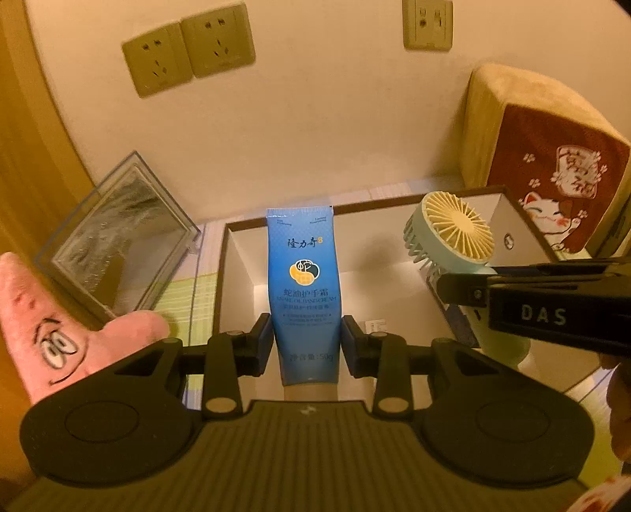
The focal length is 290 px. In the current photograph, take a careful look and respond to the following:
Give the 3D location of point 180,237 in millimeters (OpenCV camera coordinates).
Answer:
(-197, -20, 429)

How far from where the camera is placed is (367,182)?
1.646ft

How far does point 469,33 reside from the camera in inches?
12.27

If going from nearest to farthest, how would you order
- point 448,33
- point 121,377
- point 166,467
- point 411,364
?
1. point 166,467
2. point 121,377
3. point 411,364
4. point 448,33

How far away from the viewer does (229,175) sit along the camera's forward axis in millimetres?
441

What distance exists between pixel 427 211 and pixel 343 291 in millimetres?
219

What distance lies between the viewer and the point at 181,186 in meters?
0.43

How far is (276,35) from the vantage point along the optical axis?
11.92 inches

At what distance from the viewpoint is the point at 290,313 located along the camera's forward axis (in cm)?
14.5

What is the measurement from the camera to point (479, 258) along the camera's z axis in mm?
153

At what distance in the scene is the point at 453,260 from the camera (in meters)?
0.15

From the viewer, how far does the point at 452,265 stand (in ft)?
0.51

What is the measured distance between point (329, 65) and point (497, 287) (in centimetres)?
36.4

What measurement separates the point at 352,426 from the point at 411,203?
288 mm

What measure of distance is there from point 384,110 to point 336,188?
158mm

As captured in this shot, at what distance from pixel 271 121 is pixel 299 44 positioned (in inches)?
4.71

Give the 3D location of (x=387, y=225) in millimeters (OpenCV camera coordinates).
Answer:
(91, -28, 326)

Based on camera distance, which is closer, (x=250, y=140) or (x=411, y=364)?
(x=411, y=364)

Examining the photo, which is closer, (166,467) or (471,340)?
(166,467)

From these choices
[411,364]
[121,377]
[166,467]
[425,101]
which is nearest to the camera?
[166,467]

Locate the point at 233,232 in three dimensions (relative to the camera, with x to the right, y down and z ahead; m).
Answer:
(-0.080, -0.019, 0.312)

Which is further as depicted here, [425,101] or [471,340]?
[425,101]

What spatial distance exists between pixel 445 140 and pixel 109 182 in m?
0.54
